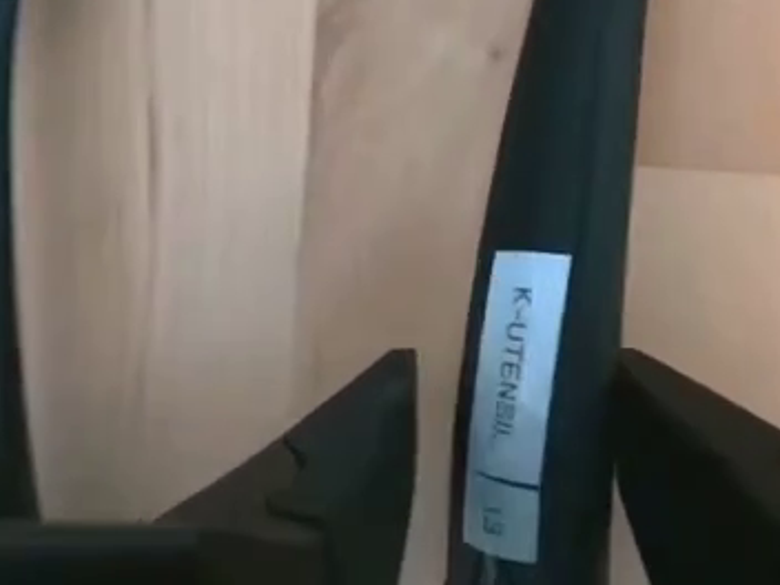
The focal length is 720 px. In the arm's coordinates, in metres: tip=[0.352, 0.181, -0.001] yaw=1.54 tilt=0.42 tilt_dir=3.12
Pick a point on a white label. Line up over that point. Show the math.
White label: pixel (528, 291)
Spot straight below the gripper: (524, 373)
Error right in the picture ≈ 0.000 m
Error up in the picture ≈ 0.012 m
Picture right, in the arm's axes = (cos(yaw), sin(yaw)) = (cos(1.54), sin(1.54)) = (0.031, 1.000)
Picture up, in the arm's axes = (-sin(yaw), cos(yaw)) = (-1.000, 0.031)
Move = error right × picture right + error up × picture up = 0.000 × (0.031, 1.000) + 0.012 × (-1.000, 0.031) = (-0.012, 0.000) m
Goal = tip + move = (0.352, 0.181) + (-0.012, 0.000) = (0.340, 0.181) m
Distance to move = √((-0.012)² + 0.000²) = 0.012 m
Lined up to begin with (within 0.02 m)? 0.012 < 0.02, so yes
